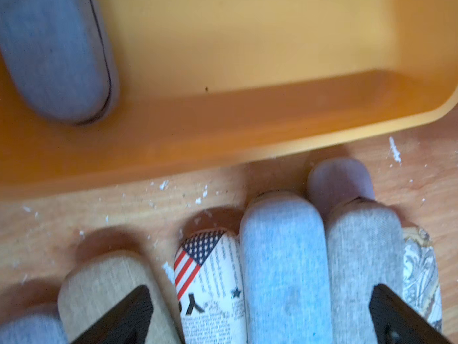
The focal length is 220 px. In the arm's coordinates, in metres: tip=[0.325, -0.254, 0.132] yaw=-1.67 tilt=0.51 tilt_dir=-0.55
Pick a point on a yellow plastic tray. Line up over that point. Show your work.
Yellow plastic tray: pixel (264, 68)
Where the gripper would land: (232, 237)
Error right in the picture ≈ 0.033 m
Error up in the picture ≈ 0.139 m
Picture right, in the arm's axes = (cos(yaw), sin(yaw)) = (cos(-1.67), sin(-1.67)) = (-0.099, -0.995)
Picture up, in the arm's axes = (-sin(yaw), cos(yaw)) = (0.995, -0.099)
Move = error right × picture right + error up × picture up = 0.033 × (-0.099, -0.995) + 0.139 × (0.995, -0.099) = (0.135, -0.047) m
New position = tip + move = (0.325, -0.254) + (0.135, -0.047) = (0.460, -0.301) m
Distance to move = √(0.135² + (-0.047)²) = 0.143 m
Already lined up (within 0.02 m)? 0.143 ≥ 0.02, so no
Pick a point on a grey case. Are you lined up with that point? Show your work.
Grey case: pixel (45, 19)
Where the gripper would land: (232, 237)
Error right in the picture ≈ -0.120 m
Error up in the picture ≈ 0.142 m
Picture right, in the arm's axes = (cos(yaw), sin(yaw)) = (cos(-1.67), sin(-1.67)) = (-0.099, -0.995)
Picture up, in the arm's axes = (-sin(yaw), cos(yaw)) = (0.995, -0.099)
Move = error right × picture right + error up × picture up = -0.120 × (-0.099, -0.995) + 0.142 × (0.995, -0.099) = (0.153, 0.105) m
New position = tip + move = (0.325, -0.254) + (0.153, 0.105) = (0.478, -0.149) m
Distance to move = √(0.153² + 0.105²) = 0.186 m
Lined up (within 0.02 m)? 0.186 ≥ 0.02, so no
